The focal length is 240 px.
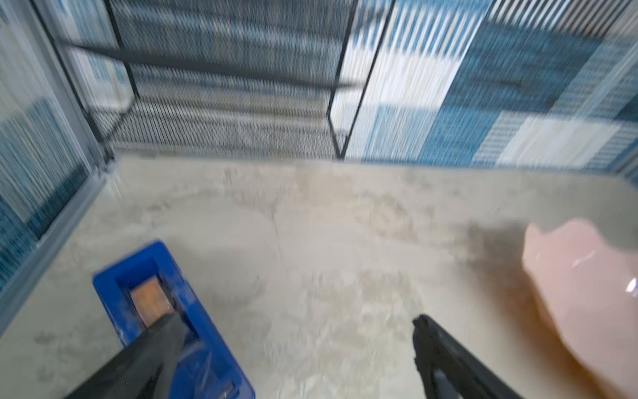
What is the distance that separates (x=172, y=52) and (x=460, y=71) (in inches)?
19.34

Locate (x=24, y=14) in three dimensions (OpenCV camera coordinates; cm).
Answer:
(-37.7, -22.1, 26.9)

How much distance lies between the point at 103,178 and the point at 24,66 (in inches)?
6.34

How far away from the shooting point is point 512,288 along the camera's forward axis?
1.150ft

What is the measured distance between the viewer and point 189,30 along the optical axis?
13.00 inches

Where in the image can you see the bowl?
(593, 291)

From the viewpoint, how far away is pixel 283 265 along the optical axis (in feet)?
1.015

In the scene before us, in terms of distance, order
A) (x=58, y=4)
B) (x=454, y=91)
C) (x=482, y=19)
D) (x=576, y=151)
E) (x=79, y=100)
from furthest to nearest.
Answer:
1. (x=576, y=151)
2. (x=454, y=91)
3. (x=482, y=19)
4. (x=79, y=100)
5. (x=58, y=4)

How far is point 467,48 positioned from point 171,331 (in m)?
0.548

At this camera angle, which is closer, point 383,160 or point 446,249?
point 446,249

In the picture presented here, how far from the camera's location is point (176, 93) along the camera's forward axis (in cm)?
37.6

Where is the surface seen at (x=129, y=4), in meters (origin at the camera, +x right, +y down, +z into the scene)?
(-0.255, -0.246, 0.297)

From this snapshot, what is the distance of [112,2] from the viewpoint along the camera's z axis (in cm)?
29.2

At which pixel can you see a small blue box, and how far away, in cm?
(209, 335), 18.7 cm

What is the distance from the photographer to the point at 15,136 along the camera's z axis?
0.281 metres

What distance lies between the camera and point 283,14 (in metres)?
0.341

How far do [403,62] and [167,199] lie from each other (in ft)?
1.454

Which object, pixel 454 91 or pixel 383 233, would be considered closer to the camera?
pixel 383 233

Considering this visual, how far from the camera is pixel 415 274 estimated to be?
0.338 m
